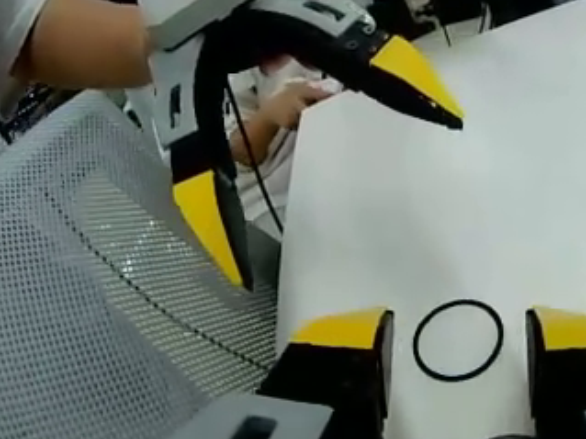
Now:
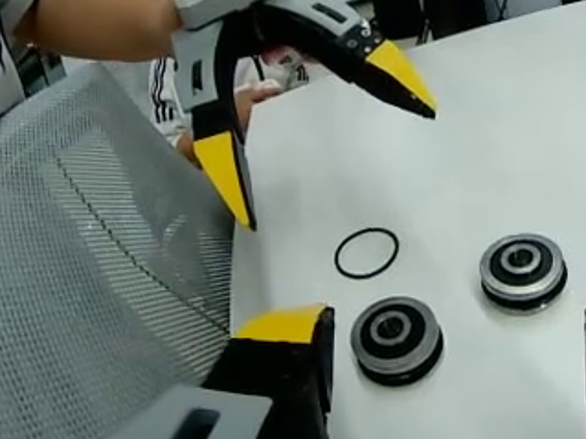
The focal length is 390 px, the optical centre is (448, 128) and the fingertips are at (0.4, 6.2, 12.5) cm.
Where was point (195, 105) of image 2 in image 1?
[174, 140]
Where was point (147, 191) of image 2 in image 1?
[171, 234]
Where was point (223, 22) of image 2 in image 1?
[204, 36]
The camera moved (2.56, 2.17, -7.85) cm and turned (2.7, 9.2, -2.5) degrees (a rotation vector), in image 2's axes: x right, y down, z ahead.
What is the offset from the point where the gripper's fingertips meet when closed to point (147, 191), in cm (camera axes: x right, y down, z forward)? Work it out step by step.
Match in image 1: (171, 234)
Lens distortion: too large to triangulate
Depth ≈ 22.8 cm
Right of the camera ≈ -22.8 cm
Down from the camera ≈ 4.8 cm
Offset = (right, down, depth) − fingertips = (-22.8, 4.8, 22.8) − (0.4, 6.2, 12.5) = (-23.2, -1.4, 10.3) cm
If I closed now, would that point be between the fingertips? no
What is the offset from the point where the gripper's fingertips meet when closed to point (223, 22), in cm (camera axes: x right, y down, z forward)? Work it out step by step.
Match in image 1: (204, 36)
Lens distortion: too large to triangulate
Depth ≈ 19.8 cm
Right of the camera ≈ -13.4 cm
Down from the camera ≈ -6.3 cm
Offset = (right, down, depth) − fingertips = (-13.4, -6.3, 19.8) − (0.4, 6.2, 12.5) = (-13.8, -12.5, 7.3) cm
If I closed now, would that point be between the fingertips? no
